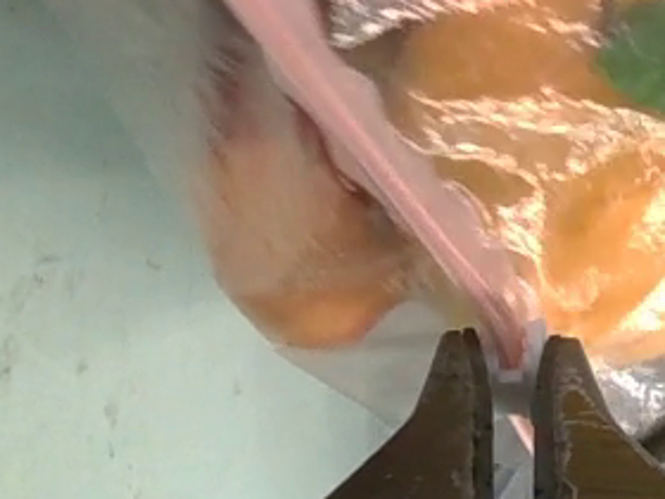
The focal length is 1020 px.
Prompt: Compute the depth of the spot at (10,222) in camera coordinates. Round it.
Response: 9 inches

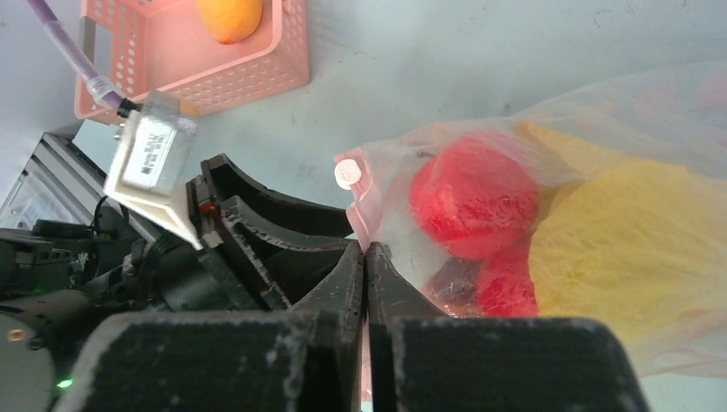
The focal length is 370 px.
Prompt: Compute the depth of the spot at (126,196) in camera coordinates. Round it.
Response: 7 inches

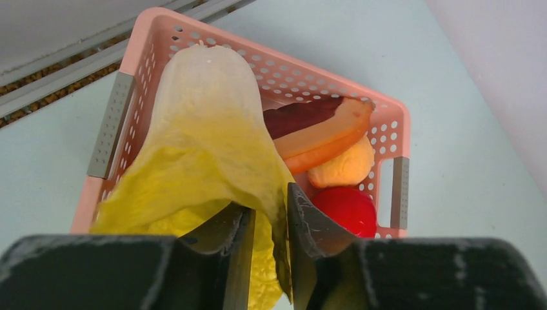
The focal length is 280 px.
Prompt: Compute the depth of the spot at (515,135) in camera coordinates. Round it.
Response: 21 inches

